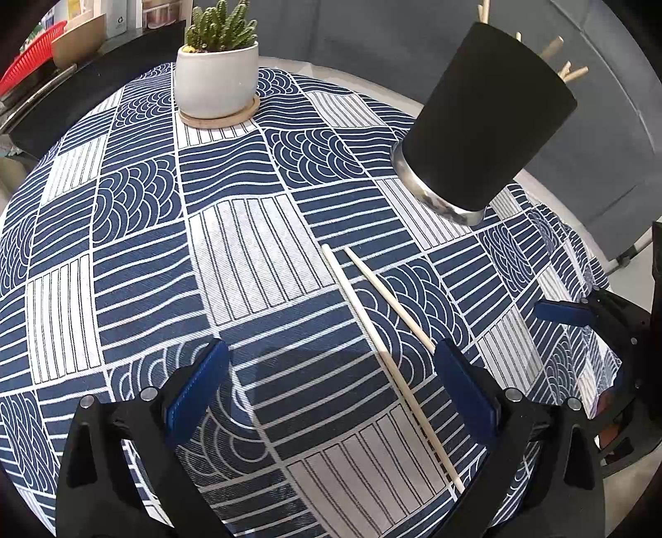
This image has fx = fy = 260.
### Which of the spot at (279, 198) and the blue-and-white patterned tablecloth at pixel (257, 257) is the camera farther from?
spot at (279, 198)

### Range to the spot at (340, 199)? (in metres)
0.18

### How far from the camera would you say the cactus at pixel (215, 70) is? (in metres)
0.13

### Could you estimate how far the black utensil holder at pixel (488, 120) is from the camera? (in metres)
0.13

